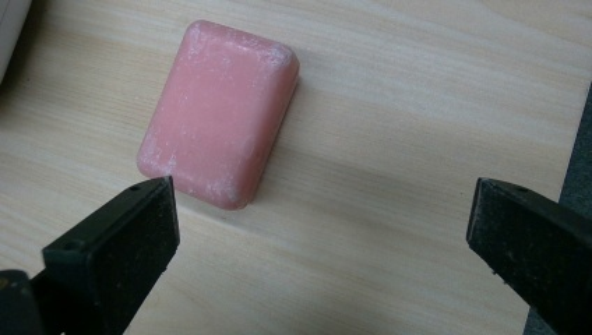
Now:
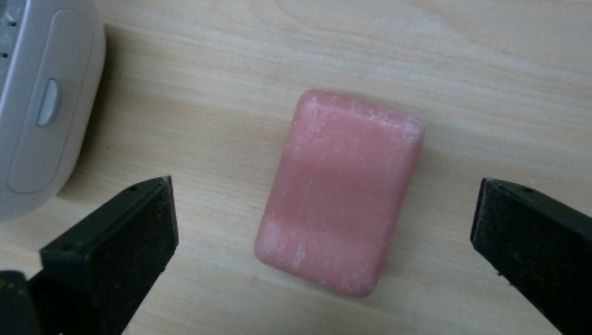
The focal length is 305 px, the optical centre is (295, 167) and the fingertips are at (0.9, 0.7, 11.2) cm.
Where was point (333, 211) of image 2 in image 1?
[202, 124]
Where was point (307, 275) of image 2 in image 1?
[177, 184]
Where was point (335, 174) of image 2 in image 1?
[208, 91]
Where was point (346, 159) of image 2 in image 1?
[218, 78]
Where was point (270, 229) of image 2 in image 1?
[148, 141]
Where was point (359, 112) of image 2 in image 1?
[233, 38]
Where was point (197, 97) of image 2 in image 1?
[115, 35]
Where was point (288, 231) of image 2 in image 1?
[163, 142]
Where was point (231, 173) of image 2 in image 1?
[139, 105]
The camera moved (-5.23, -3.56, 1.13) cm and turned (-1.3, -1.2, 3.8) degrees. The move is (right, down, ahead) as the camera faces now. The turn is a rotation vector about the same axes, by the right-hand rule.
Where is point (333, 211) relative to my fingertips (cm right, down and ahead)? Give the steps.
Same point in image 1: (202, 124)
Lens distortion: small
Corrected for the turn = (202, 124) rotated by (1.3, 1.2, -3.8) degrees = (206, 123)
Shift in x = 206 − 333 = -127 px
Pixels from centre = 206 − 295 = -89 px
Depth = (focal length × move right − pixels from centre × move ahead) / shift = (305 × (-5.23) − (-89) × 1.13) / (-127) = (-1595.15 − (-100.57)) / (-127) = -1494.58 / (-127) = 11.8 cm
Right of the camera = (x − centre x) × depth / focal length = (333 − 295) × 11.8 / 305 = 1.5 cm
Down from the camera = (y − centre y) × depth / focal length = (211 − 167) × 11.8 / 305 = 1.7 cm
From the fingertips = (right, down, depth) − fingertips = (1.5, 1.7, 11.8) − (0.9, 0.7, 11.2) = (0.6, 1.0, 0.6) cm
Between the fingers? maybe
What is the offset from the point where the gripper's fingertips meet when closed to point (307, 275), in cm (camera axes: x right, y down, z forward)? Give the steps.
Same point in image 1: (177, 184)
Lens distortion: small
Corrected for the turn = (177, 184) rotated by (1.3, 1.2, -3.8) degrees = (186, 184)
Shift in x = 186 − 307 = -121 px
Pixels from centre = 186 − 295 = -109 px
Depth = (focal length × move right − pixels from centre × move ahead) / shift = (305 × (-5.23) − (-109) × 1.13) / (-121) = (-1595.15 − (-123.17)) / (-121) = -1471.98 / (-121) = 12.2 cm
Right of the camera = (x − centre x) × depth / focal length = (307 − 295) × 12.2 / 305 = 0.5 cm
Down from the camera = (y − centre y) × depth / focal length = (275 − 167) × 12.2 / 305 = 4.3 cm
From the fingertips = (right, down, depth) − fingertips = (0.5, 4.3, 12.2) − (0.9, 0.7, 11.2) = (-0.4, 3.6, 1.0) cm
Between the fingers? no
